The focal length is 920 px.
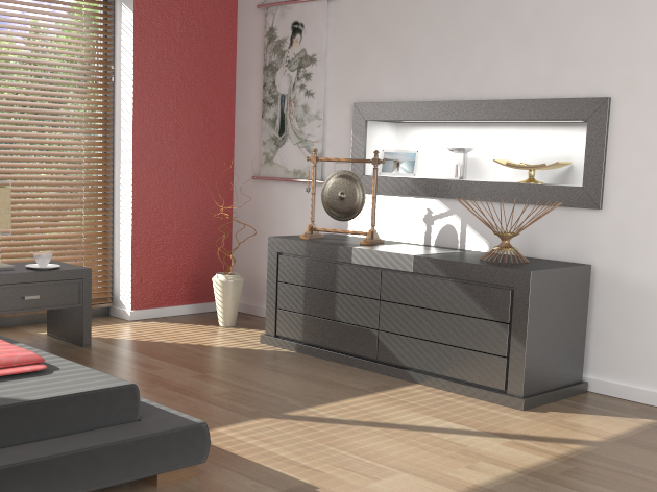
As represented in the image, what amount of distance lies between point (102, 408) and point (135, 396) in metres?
0.12

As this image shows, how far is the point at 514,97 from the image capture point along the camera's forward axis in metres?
4.65

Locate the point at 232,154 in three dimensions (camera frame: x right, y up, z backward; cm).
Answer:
(-65, 61, -620)

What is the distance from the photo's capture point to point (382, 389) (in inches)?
168

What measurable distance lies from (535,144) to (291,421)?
2.10 m

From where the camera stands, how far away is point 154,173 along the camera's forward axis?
5777 mm

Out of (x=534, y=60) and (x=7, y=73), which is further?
(x=7, y=73)

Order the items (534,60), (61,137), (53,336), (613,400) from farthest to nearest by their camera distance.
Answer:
1. (61,137)
2. (53,336)
3. (534,60)
4. (613,400)

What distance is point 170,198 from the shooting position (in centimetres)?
588

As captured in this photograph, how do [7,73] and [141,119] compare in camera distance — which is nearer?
[7,73]

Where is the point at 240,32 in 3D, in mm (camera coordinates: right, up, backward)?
(-578, 1393, -6110)

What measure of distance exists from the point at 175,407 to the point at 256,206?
2.44 meters

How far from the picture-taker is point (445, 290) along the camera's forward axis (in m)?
4.29

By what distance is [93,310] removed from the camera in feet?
19.0

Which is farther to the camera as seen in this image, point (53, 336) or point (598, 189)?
point (53, 336)

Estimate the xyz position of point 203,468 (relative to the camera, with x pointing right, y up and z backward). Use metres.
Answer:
(-0.42, -0.75, -3.08)

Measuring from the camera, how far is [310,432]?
355 cm

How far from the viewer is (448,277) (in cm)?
429

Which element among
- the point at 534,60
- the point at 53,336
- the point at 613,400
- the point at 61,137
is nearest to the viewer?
the point at 613,400

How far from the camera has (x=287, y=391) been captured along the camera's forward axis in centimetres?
415

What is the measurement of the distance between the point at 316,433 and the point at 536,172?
80.9 inches

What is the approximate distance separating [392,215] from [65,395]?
2792 millimetres

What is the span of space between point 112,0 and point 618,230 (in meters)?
3.30
